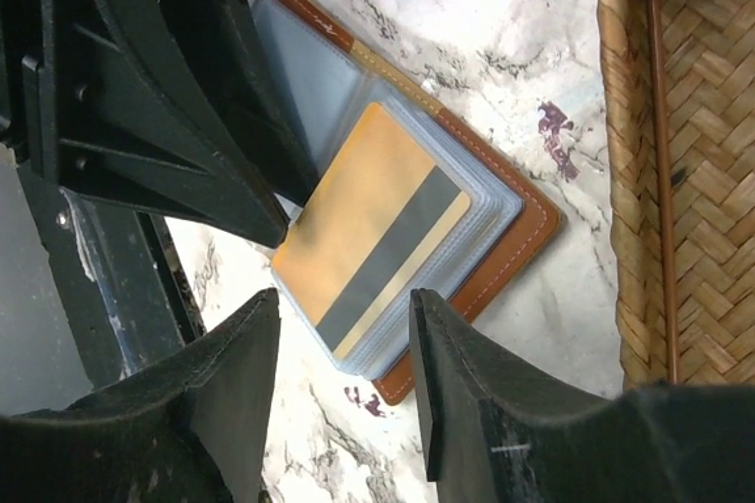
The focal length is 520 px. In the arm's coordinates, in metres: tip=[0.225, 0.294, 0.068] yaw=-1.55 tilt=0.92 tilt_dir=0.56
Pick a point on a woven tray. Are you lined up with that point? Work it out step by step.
Woven tray: pixel (703, 178)
Spot straight below the gripper: (407, 280)
Gap right in the image ≈ 0.085 m
Gap up in the image ≈ 0.033 m
Image right, in the arm's axes = (cos(yaw), sin(yaw)) = (cos(-1.55), sin(-1.55)) = (0.021, -1.000)
Image up, in the arm's axes = (-sin(yaw), cos(yaw)) = (1.000, 0.021)
Move = gap right × image right + gap up × image up = 0.085 × (0.021, -1.000) + 0.033 × (1.000, 0.021) = (0.035, -0.084) m
New position = tip + move = (0.225, 0.294) + (0.035, -0.084) = (0.260, 0.210) m
Distance to move = √(0.035² + (-0.084)²) = 0.091 m
Lined up (within 0.02 m)? 0.091 ≥ 0.02, so no
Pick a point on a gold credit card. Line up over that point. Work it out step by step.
Gold credit card: pixel (378, 232)
Spot straight below the gripper: (407, 280)
Gap right in the image ≈ -0.012 m
Gap up in the image ≈ 0.015 m
Image right, in the arm's axes = (cos(yaw), sin(yaw)) = (cos(-1.55), sin(-1.55)) = (0.021, -1.000)
Image up, in the arm's axes = (-sin(yaw), cos(yaw)) = (1.000, 0.021)
Move = gap right × image right + gap up × image up = -0.012 × (0.021, -1.000) + 0.015 × (1.000, 0.021) = (0.015, 0.012) m
New position = tip + move = (0.225, 0.294) + (0.015, 0.012) = (0.240, 0.306) m
Distance to move = √(0.015² + 0.012²) = 0.019 m
Already lined up (within 0.02 m)? 0.019 < 0.02, so yes
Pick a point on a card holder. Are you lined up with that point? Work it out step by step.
Card holder: pixel (536, 220)
Spot straight below the gripper: (407, 280)
Gap right in the image ≈ 0.041 m
Gap up in the image ≈ 0.021 m
Image right, in the arm's axes = (cos(yaw), sin(yaw)) = (cos(-1.55), sin(-1.55)) = (0.021, -1.000)
Image up, in the arm's axes = (-sin(yaw), cos(yaw)) = (1.000, 0.021)
Move = gap right × image right + gap up × image up = 0.041 × (0.021, -1.000) + 0.021 × (1.000, 0.021) = (0.022, -0.041) m
New position = tip + move = (0.225, 0.294) + (0.022, -0.041) = (0.247, 0.253) m
Distance to move = √(0.022² + (-0.041)²) = 0.047 m
Lined up (within 0.02 m)? 0.047 ≥ 0.02, so no
